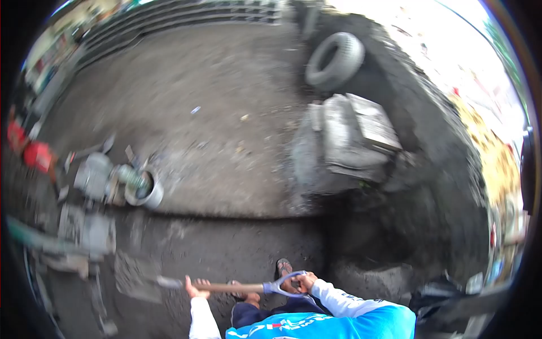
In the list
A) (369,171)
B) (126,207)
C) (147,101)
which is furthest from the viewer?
(147,101)

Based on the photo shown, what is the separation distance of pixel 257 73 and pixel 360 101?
129.3cm

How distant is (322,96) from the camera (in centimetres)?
152.0

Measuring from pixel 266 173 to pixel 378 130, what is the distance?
0.816 metres

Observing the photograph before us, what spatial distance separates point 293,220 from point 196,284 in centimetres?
92.7

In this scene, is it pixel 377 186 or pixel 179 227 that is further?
pixel 179 227

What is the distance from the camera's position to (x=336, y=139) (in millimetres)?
942

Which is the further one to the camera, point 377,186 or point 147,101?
point 147,101

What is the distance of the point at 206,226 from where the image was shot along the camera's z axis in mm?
1247

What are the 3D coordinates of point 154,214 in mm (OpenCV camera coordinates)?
(-952, 359, 1185)

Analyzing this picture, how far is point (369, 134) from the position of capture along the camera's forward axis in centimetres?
85.0

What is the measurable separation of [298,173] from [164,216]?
1.136m

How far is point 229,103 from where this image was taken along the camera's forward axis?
1613mm

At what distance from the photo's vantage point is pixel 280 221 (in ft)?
4.441

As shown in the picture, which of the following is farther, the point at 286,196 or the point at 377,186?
the point at 286,196

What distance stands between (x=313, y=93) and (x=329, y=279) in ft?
5.367

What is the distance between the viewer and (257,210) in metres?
1.172

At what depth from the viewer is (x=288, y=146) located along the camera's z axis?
1.382m

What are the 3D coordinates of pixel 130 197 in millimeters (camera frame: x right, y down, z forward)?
(-910, 176, 861)

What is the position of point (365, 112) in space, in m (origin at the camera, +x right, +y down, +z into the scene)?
(0.614, -0.374, 0.937)

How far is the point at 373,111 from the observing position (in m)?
0.961

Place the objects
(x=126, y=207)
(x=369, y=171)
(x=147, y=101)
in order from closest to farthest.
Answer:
(x=369, y=171)
(x=126, y=207)
(x=147, y=101)

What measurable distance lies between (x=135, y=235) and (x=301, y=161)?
1467 mm
